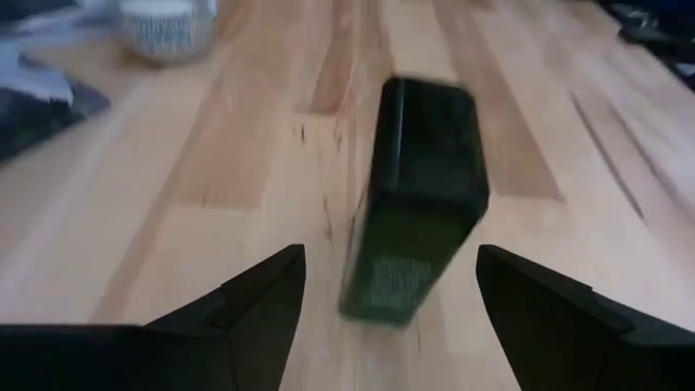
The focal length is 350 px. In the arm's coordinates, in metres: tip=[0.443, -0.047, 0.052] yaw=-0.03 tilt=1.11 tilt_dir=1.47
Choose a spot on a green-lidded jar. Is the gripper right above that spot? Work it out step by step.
Green-lidded jar: pixel (424, 202)
Where the gripper would land: (383, 259)
Offset right in the image ~ 0.007 m
Offset up in the image ~ 0.004 m
Image right, in the arm's axes = (cos(yaw), sin(yaw)) = (cos(-0.03), sin(-0.03)) = (1.000, -0.030)
Image up, in the arm's axes = (-sin(yaw), cos(yaw)) = (0.030, 1.000)
Move = offset right * image right + offset up * image up = 0.007 * (1.000, -0.030) + 0.004 * (0.030, 1.000) = (0.007, 0.004) m
Goal = tip + move = (0.443, -0.047) + (0.007, 0.004) = (0.450, -0.043) m
Distance to move = sqrt(0.007**2 + 0.004**2) = 0.008 m
Lined up (within 0.02 m)? 0.008 < 0.02, so yes
